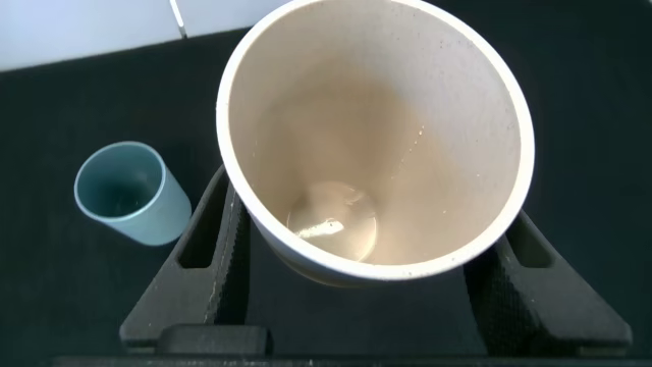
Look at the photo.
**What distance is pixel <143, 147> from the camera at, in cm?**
About 28.1 cm

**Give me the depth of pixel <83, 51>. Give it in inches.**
About 17.4 in

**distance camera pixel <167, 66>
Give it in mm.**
About 449 mm

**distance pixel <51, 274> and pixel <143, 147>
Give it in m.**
About 0.181 m

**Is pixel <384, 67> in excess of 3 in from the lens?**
Yep

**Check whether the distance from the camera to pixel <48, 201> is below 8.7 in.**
Nope

